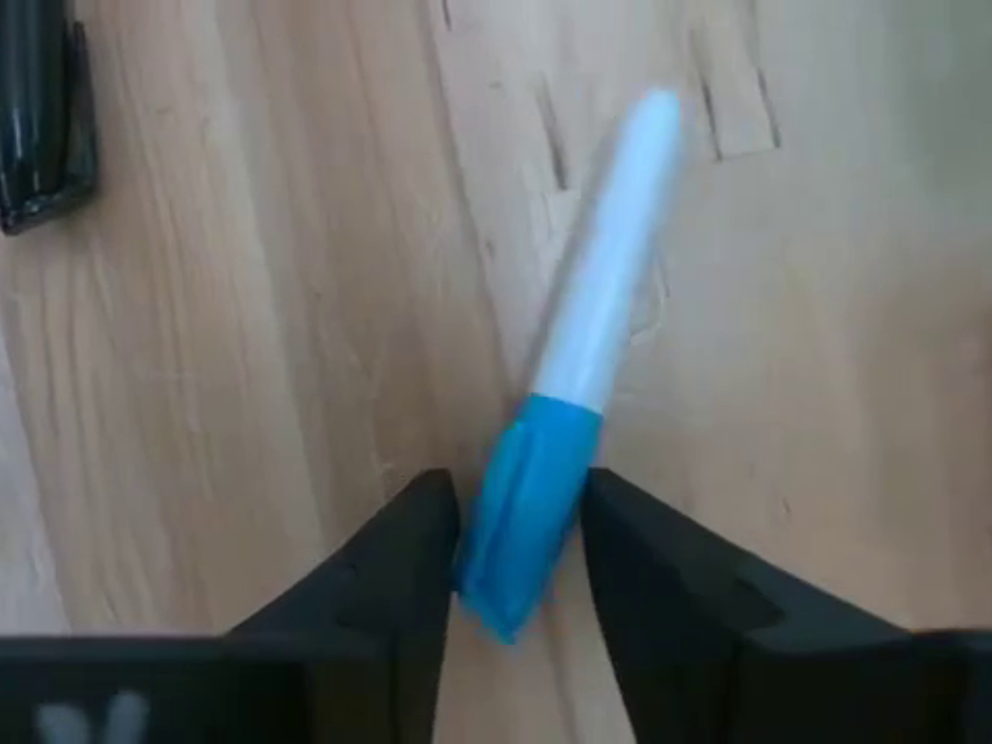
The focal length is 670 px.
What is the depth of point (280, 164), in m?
0.10
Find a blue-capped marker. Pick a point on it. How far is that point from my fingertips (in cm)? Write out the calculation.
Where the fingertips would meet: pixel (516, 489), depth: about 10.9 cm
Blue-capped marker: pixel (542, 457), depth: about 9.1 cm
Ahead = object depth - fingertip depth = 9.1 - 10.9 = -1.8 cm
Right of the fingertips: about 0.2 cm
Down from the fingertips: about -0.7 cm
Straight-line distance = sqrt(ahead^2 + right^2 + down^2) = sqrt((-1.8)^2 + 0.2^2 + (-0.7)^2) = 1.9 cm
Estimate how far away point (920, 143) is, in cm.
10.4
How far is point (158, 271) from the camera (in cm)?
9.8
